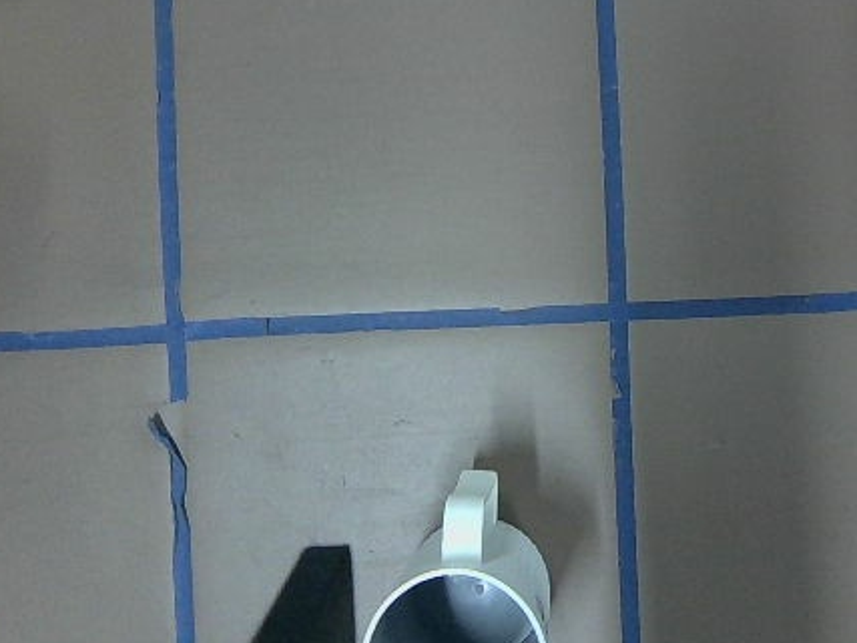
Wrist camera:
1. How should I move, left or right, to get my gripper in line with the cup at (x=456, y=641)? Tell me briefly.
I'd say left.
2. Estimate depth: the cup at (x=456, y=641). Tell me briefly.
49.2 cm or so.
